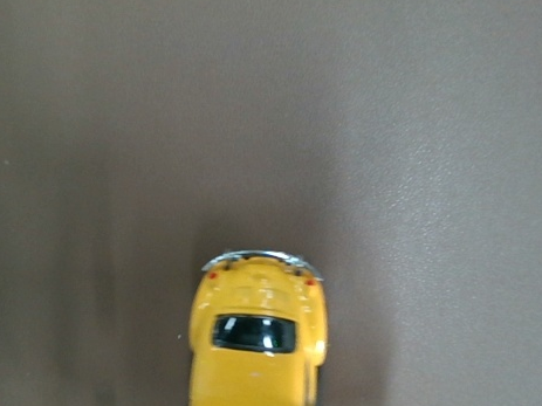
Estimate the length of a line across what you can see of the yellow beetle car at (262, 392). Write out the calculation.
Real size ≈ 3.9 cm
Opposite edges: (190, 389), (315, 395)
Size in the image = √((315 − 190)² + (395 − 389)²) = 125 px
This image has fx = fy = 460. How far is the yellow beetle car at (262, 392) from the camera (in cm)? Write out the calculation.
Distance = focal length × real size / size in the image = 460 × 3.9 / 125 = 14.4 cm
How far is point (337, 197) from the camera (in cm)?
15.7
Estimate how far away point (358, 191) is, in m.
0.156
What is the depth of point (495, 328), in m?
0.154
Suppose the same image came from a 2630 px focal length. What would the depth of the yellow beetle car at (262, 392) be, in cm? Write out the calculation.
Distance = focal length × real size / size in the image = 2630 × 3.9 / 125 = 82.1 cm
